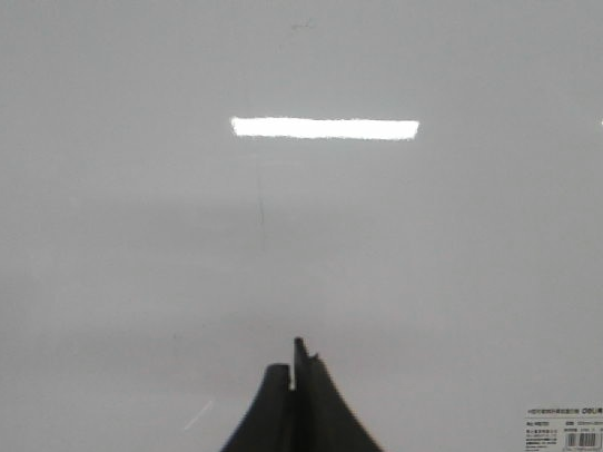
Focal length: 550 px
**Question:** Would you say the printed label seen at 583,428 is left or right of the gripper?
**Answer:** right

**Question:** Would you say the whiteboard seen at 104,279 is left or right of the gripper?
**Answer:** left

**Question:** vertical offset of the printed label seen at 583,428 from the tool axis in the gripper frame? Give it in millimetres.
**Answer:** down by 145

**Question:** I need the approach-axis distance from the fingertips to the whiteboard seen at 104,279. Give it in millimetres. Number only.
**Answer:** 184

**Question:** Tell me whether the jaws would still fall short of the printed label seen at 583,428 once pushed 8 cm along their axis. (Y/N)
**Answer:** Y

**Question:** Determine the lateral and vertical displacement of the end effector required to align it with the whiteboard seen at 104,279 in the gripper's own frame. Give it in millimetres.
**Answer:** left by 107 and down by 50

